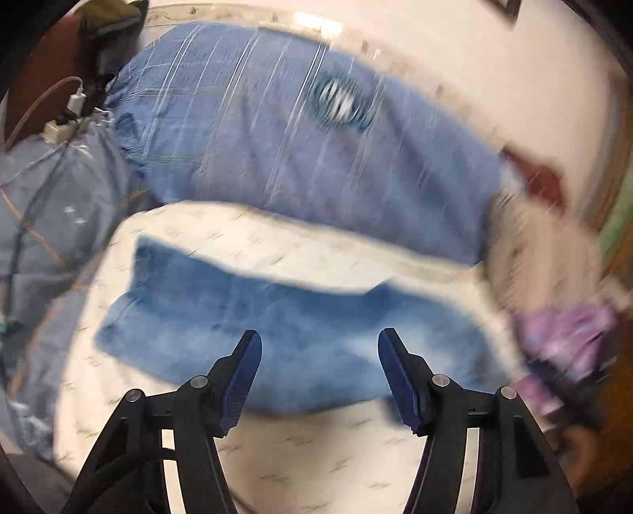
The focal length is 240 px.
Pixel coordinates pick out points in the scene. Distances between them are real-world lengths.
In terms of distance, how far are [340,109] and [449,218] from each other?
0.269m

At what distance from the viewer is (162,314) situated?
0.717ft

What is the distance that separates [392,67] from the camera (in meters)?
0.308

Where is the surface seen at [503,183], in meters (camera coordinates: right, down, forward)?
(0.398, -0.184, 0.390)

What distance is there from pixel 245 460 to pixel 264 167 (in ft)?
1.152

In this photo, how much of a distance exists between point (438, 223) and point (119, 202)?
21.45 inches

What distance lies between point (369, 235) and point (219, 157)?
0.860ft

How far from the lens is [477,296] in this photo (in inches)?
17.73

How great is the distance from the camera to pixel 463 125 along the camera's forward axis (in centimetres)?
34.7

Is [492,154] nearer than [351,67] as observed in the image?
No

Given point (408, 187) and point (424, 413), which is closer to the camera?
point (424, 413)

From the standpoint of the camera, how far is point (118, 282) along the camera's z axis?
217mm

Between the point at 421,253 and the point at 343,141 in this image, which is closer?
the point at 343,141

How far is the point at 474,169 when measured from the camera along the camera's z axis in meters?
0.368

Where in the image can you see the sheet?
[316,454]

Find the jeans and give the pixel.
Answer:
(276, 336)

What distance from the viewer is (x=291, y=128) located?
1.028 ft

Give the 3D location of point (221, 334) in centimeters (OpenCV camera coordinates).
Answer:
(-10.1, 6.8, 23.3)

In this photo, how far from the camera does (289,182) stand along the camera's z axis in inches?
13.26
